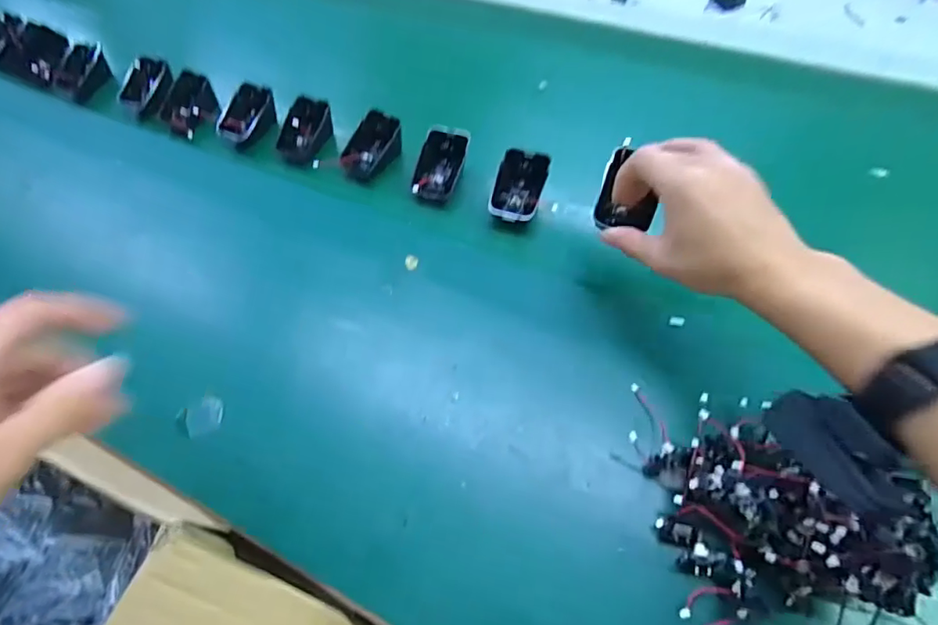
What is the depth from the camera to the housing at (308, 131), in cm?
57.7
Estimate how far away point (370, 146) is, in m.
0.532
